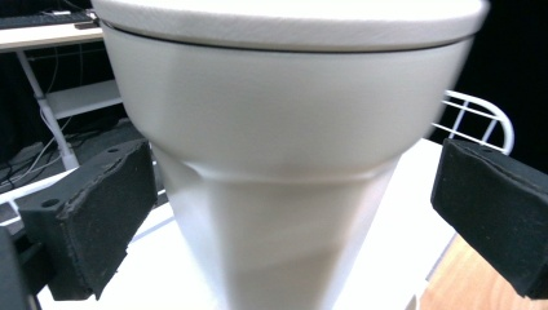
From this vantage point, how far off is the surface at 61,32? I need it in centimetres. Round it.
I'd say 129 centimetres.
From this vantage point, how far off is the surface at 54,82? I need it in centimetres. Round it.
I'd say 167 centimetres.
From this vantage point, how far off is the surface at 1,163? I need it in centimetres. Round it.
I'd say 157 centimetres.
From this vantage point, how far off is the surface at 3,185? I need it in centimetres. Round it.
I'd say 147 centimetres.
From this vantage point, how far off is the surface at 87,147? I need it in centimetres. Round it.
I'd say 177 centimetres.
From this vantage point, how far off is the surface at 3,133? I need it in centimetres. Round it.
I'd say 154 centimetres.
